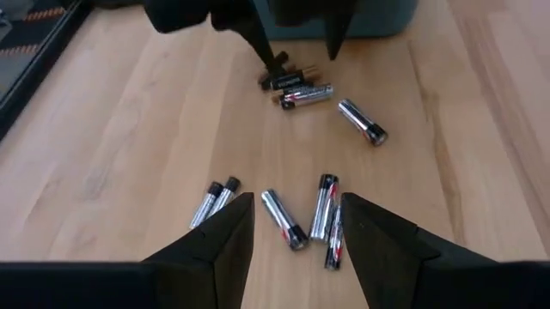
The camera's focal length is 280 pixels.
[INFO] required lateral move for the silver-and-black battery near x=371, y=130: right
[INFO] left-right and up-down from the gripper's centerline to the silvery battery near x=320, y=231: right: 1.9 centimetres, down: 5.7 centimetres
[INFO] TCP approach distance the silver-and-black battery near x=371, y=130: 11.9 centimetres
